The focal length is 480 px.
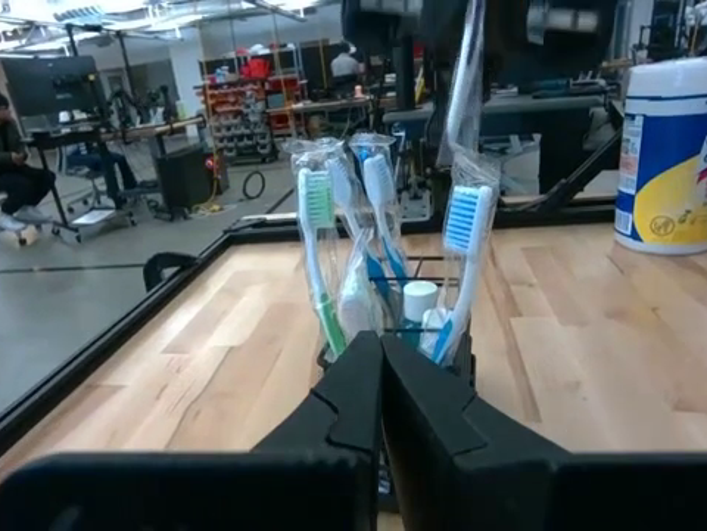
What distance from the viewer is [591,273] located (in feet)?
1.799

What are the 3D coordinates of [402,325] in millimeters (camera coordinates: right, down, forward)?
(30, 37, 294)

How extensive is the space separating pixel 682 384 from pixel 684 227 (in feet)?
0.864

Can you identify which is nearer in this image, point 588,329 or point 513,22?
point 513,22

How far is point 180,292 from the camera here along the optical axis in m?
0.604

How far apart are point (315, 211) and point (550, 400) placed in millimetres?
249

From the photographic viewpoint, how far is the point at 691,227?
0.555 m

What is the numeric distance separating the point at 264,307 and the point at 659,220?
0.469m

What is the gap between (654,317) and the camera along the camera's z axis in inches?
17.87

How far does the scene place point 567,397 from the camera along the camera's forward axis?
0.369 metres

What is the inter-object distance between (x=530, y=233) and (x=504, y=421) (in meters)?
0.659

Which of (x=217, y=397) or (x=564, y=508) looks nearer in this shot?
(x=564, y=508)

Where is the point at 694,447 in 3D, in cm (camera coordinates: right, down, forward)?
(22.2, 11.8, 31.4)

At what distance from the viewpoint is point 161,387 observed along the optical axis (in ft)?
1.396

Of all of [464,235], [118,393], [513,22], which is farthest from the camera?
[118,393]

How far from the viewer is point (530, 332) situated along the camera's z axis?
1.484 feet

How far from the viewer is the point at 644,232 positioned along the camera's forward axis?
1.897ft
